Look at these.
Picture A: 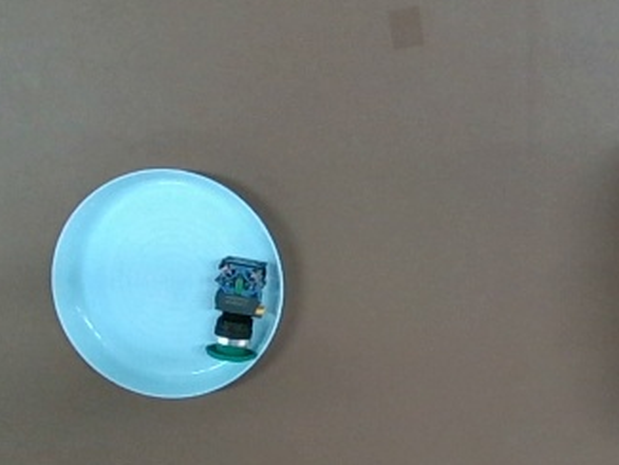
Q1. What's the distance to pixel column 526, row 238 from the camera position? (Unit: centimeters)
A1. Roughly 56.9 cm.

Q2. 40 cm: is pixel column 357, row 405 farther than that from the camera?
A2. yep

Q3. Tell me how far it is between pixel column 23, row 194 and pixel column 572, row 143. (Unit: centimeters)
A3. 43.7 cm or so.

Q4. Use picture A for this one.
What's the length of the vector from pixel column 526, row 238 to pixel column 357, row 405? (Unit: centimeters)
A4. Just about 19.3 cm.

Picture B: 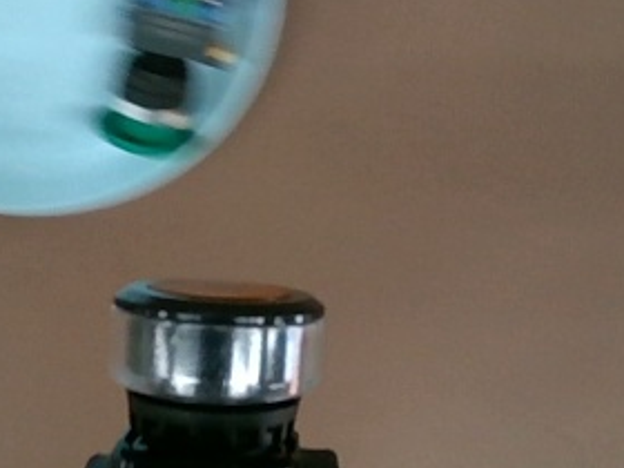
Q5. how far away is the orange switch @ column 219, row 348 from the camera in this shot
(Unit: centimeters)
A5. It's 13.2 cm away.

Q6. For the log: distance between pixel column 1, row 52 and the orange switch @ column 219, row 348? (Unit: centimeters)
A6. The distance is about 22.2 cm.

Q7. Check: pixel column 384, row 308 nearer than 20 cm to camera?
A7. nope

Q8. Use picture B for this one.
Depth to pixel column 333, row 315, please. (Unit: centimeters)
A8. Around 40.4 cm.

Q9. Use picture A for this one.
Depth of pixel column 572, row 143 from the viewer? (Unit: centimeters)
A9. Depth: 55.6 cm.

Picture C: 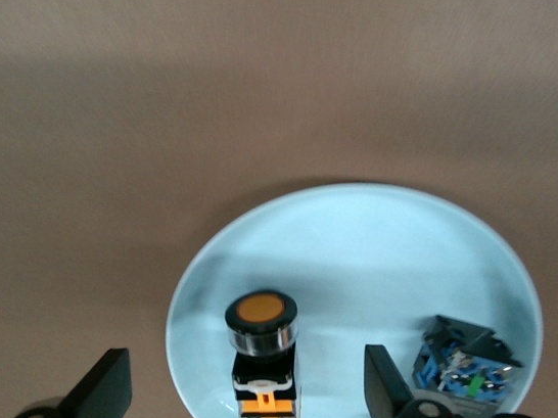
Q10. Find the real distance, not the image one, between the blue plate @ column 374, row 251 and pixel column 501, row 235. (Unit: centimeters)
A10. The distance is about 6.1 cm.

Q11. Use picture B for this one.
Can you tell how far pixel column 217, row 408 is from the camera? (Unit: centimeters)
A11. The depth is 13.3 cm.

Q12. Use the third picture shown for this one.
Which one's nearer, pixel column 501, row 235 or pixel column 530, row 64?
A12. That's pixel column 530, row 64.

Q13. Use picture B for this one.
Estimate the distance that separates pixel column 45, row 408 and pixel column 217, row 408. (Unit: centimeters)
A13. ~30.4 cm

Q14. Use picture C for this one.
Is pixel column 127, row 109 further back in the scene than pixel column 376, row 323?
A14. nope

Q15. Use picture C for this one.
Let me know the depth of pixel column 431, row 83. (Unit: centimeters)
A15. About 16.8 cm.

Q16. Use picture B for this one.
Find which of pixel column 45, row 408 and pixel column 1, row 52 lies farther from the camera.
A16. Pixel column 45, row 408 is the farther one.

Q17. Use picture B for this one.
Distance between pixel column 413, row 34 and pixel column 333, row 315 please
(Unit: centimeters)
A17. Close to 13.7 cm.

